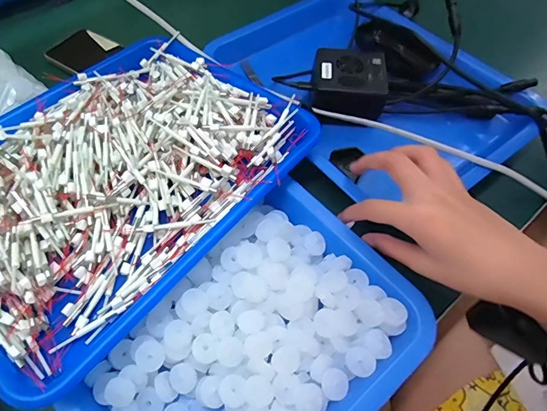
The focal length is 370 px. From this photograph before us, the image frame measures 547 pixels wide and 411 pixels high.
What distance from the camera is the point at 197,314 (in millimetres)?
280

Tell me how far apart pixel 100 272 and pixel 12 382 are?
0.090 meters

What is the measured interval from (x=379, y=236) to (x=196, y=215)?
16.1 cm

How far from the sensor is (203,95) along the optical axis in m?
0.352

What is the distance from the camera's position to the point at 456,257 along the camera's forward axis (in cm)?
28.2

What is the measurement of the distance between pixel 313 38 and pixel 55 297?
1.584 ft

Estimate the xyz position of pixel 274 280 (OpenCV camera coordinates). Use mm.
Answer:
(-1, 62, 305)

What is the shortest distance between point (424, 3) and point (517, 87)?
0.865 feet

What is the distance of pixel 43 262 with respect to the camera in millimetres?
261

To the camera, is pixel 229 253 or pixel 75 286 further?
pixel 229 253

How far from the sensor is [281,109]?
376 millimetres

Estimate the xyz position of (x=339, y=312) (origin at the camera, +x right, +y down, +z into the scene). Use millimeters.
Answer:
(50, 85, 304)

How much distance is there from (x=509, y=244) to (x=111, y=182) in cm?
30.8

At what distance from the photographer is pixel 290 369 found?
272mm

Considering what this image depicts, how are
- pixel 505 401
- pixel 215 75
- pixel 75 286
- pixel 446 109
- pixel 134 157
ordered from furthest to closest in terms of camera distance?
pixel 505 401, pixel 446 109, pixel 215 75, pixel 134 157, pixel 75 286

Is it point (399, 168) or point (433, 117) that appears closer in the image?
point (399, 168)

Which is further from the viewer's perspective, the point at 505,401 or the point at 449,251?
the point at 505,401

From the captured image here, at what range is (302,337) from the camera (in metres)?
0.288

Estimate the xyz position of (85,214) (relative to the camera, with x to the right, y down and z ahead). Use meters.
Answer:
(-0.153, 0.007, 0.283)

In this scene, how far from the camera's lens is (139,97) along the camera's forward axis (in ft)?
1.183

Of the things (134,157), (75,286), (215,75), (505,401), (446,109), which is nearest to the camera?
(75,286)

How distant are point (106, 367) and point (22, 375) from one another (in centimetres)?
6.2

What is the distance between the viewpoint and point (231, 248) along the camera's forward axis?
311mm
